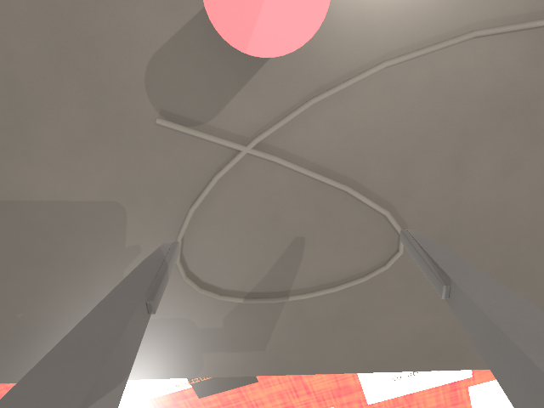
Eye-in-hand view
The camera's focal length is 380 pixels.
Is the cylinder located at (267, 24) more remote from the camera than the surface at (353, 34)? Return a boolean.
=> False
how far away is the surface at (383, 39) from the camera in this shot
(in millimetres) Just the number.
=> 188
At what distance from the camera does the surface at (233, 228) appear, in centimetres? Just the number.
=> 23
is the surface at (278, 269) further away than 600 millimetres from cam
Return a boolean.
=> False
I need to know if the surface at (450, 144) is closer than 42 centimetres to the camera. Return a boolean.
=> True
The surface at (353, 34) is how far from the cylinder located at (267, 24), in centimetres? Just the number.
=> 9
